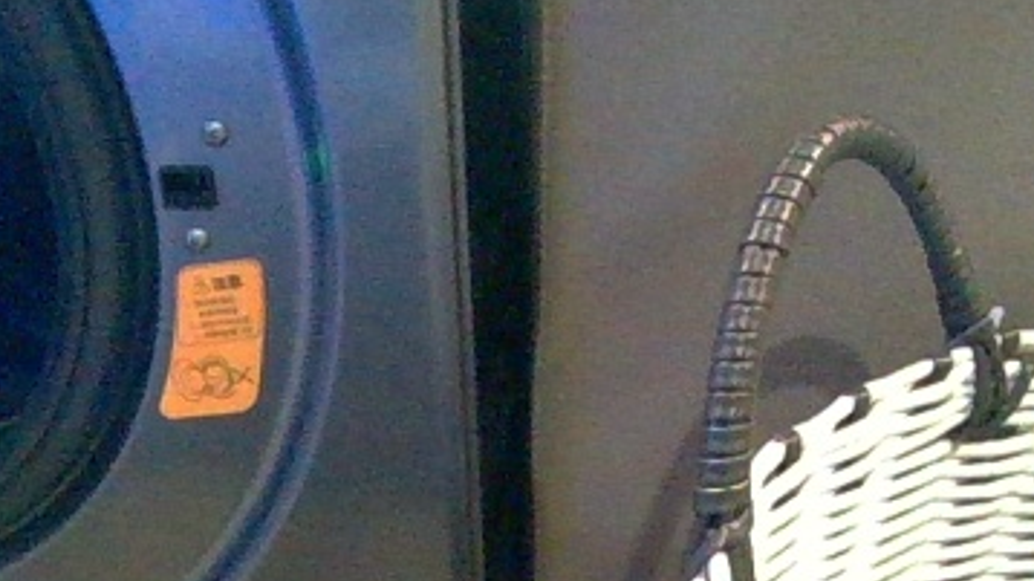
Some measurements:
If this photo were cut into a left photo and a right photo, which one, left or right, would the dark looped handle mostly be missing from?
left
Within the frame, could more equal-width items be lined up side by side to the right of the dark looped handle than to its left?
no
